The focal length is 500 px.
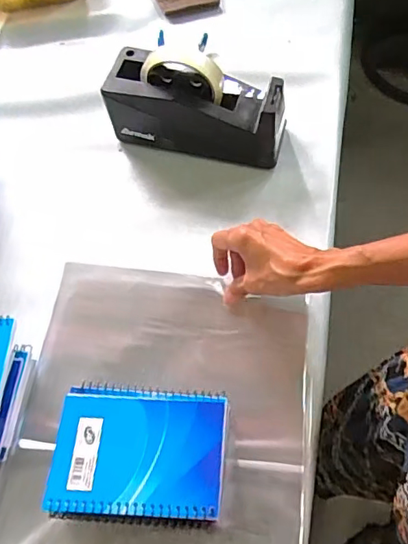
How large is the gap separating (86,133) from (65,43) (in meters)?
0.177

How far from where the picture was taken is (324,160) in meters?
0.605

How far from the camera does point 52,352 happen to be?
51.2cm

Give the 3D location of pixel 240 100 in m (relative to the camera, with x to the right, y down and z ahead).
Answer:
(0.041, -0.194, 0.546)

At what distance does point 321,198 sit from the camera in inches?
22.51

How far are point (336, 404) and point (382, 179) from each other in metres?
1.102

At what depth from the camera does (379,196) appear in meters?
1.685

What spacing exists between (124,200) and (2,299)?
16.7 centimetres

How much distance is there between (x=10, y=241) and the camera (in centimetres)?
59.5

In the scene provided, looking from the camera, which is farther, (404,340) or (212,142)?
(404,340)

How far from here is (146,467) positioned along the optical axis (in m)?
0.420

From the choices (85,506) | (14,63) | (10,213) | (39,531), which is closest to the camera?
(85,506)

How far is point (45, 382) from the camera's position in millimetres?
506

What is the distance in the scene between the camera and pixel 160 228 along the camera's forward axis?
0.573m

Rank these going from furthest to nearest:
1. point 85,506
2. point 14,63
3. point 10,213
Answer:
point 14,63 > point 10,213 > point 85,506

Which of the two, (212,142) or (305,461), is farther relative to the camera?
(212,142)

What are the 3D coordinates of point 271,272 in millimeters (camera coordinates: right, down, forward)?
(60, -1, 446)

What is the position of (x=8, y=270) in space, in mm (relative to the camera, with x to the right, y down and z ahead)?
(-212, -5, 576)

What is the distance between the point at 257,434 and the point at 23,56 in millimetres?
601

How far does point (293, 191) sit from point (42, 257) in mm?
295

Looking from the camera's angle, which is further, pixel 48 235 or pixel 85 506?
pixel 48 235

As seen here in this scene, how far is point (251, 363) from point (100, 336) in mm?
151

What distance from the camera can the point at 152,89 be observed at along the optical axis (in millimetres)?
540
